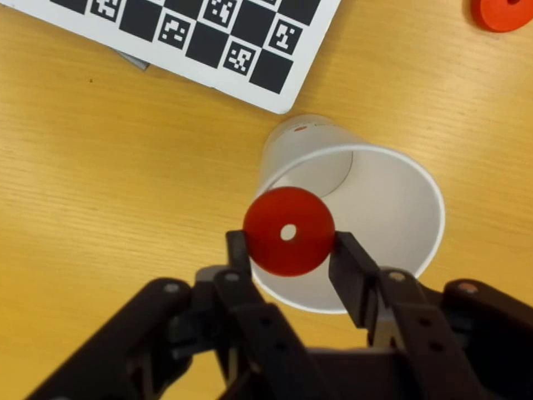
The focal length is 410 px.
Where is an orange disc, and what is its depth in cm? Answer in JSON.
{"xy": [284, 252], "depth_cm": 16.4}
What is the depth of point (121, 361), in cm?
9.0
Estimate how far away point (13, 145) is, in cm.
28.7
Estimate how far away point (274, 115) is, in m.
0.270
